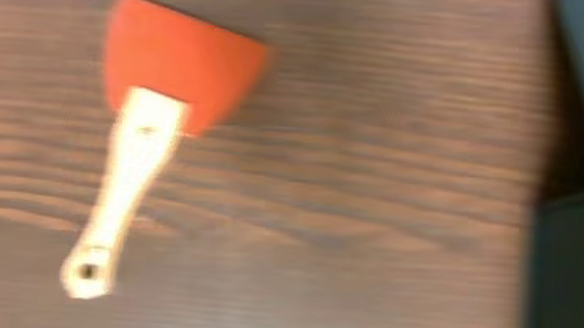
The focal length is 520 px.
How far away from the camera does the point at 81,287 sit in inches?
11.30

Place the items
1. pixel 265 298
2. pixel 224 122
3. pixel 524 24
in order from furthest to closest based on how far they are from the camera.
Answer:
pixel 524 24
pixel 224 122
pixel 265 298

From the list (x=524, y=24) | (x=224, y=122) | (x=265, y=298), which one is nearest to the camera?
(x=265, y=298)

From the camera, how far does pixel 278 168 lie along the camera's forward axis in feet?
1.058

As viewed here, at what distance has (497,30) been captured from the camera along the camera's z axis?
34.8 centimetres

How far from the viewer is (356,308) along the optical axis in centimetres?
30.7

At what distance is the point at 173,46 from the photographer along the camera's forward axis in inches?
12.80

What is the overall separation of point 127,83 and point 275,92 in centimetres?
9.2

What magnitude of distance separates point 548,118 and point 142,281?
0.899 ft

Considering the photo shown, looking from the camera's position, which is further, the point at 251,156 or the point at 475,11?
the point at 475,11

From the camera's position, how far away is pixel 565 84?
1.121 feet

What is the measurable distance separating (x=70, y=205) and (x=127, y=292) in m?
0.065

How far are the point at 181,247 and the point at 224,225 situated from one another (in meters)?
0.029

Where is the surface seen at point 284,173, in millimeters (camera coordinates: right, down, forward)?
(-5, 6, 322)

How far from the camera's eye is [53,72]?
12.97 inches

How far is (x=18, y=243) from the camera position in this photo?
306 millimetres

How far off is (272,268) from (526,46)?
0.712 ft

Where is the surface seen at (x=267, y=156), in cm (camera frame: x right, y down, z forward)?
(-1.6, -0.4, 32.4)

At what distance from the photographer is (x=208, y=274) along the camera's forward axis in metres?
0.307

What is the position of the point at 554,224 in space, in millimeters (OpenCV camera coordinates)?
(150, 35, 299)

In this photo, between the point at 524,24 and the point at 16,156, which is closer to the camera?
the point at 16,156

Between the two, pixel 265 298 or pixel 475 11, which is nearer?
pixel 265 298

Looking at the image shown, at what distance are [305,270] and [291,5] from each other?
0.561 feet
